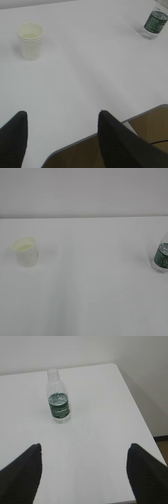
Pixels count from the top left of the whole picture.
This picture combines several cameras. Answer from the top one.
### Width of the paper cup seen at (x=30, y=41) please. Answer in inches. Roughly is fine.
Something like 2in.

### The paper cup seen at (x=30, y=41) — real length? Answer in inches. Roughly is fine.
It measures roughly 4in.

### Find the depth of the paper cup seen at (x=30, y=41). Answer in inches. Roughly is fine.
Maybe 17in.

